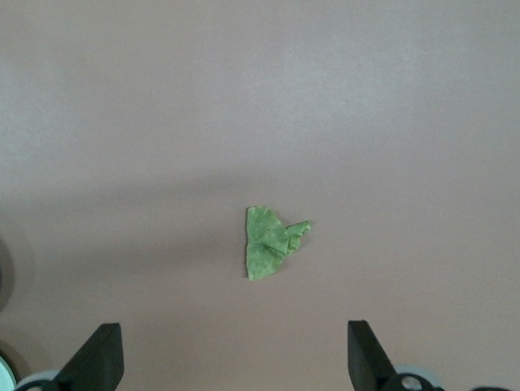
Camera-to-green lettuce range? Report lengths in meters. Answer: approximately 0.604 m
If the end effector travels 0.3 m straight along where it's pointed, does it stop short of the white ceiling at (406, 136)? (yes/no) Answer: can't see any white ceiling
